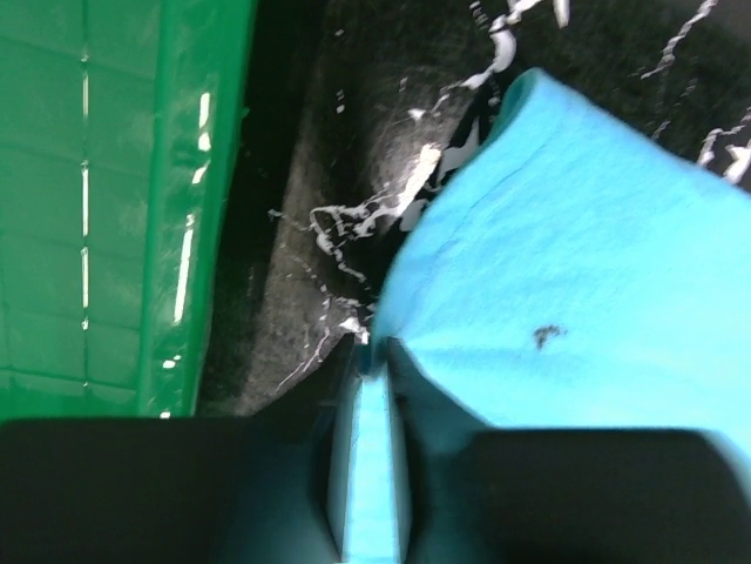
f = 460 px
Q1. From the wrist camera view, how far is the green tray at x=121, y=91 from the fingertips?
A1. 10.2 cm, roughly.

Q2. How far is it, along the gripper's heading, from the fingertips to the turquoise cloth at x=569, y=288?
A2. Around 2.2 cm forward.

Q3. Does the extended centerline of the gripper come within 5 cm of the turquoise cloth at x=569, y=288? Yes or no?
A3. no

